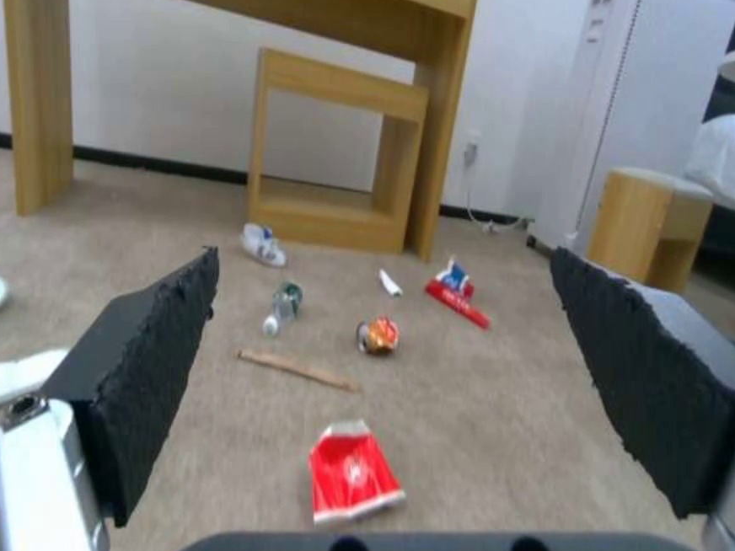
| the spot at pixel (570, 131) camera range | 189.2 cm. |
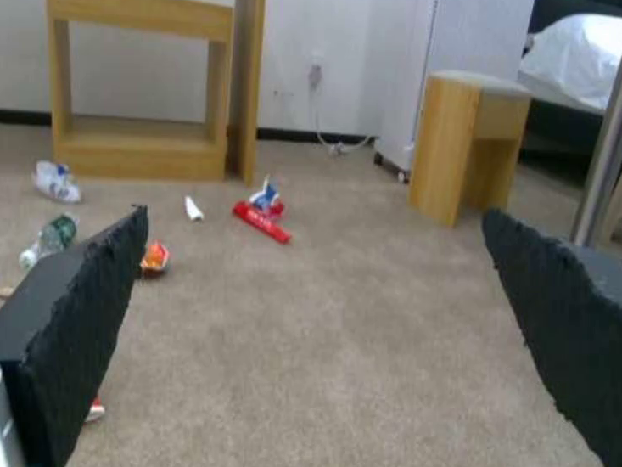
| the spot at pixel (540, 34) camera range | 251.6 cm. |
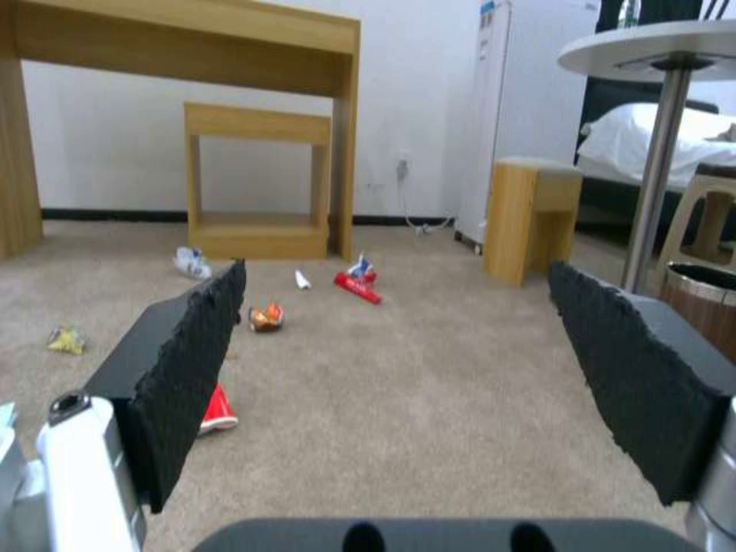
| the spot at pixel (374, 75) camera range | 218.9 cm. |
